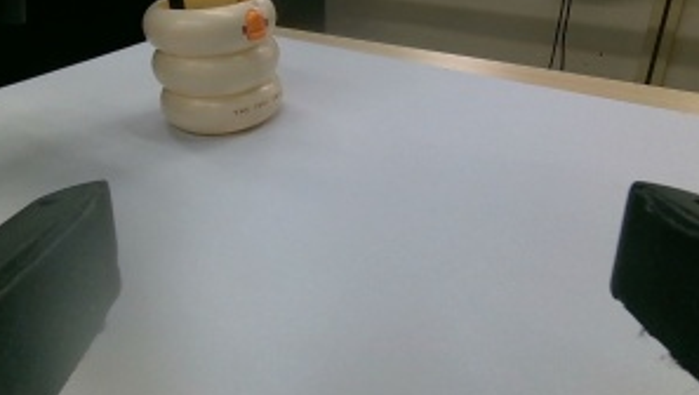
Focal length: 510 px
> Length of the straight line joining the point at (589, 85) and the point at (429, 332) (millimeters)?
about 378 millimeters
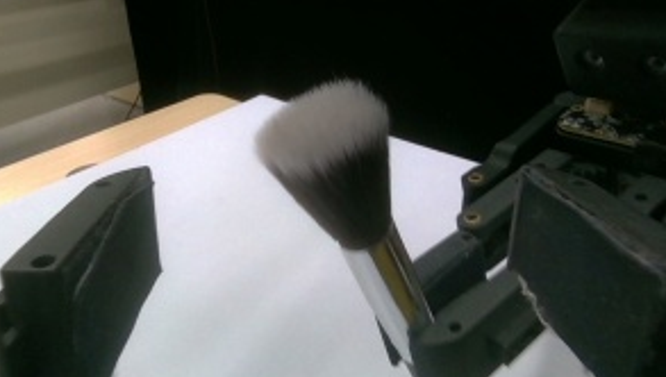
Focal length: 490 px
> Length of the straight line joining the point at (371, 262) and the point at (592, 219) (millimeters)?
about 42 millimeters
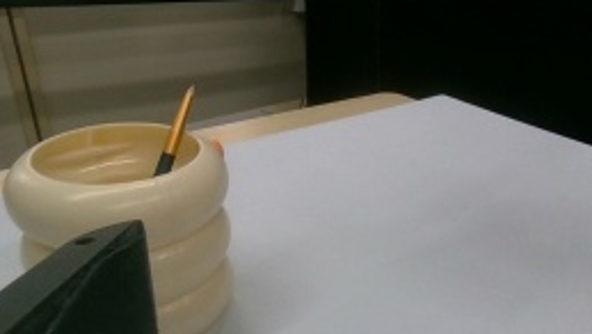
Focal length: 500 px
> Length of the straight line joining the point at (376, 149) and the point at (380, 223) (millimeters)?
about 151 millimeters
